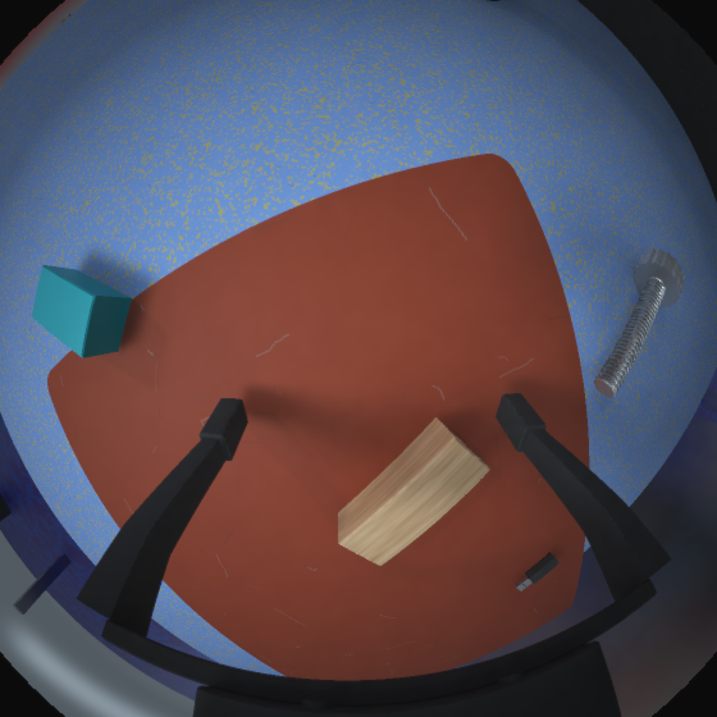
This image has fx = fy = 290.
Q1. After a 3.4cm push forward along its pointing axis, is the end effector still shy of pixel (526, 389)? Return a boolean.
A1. False

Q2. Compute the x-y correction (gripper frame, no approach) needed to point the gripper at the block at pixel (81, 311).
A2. About 12.9cm left and 5.2cm up.

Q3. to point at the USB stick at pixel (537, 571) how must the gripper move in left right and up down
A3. Translate 12.7cm right and 13.9cm down.

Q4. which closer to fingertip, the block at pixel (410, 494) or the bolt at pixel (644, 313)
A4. The closer one is the block.

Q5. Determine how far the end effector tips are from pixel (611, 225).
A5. About 19.4cm.

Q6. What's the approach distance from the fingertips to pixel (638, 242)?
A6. 5.3cm ahead.

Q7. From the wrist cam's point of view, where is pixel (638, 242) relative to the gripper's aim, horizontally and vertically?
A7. 19.8cm right and 9.0cm up should do it.

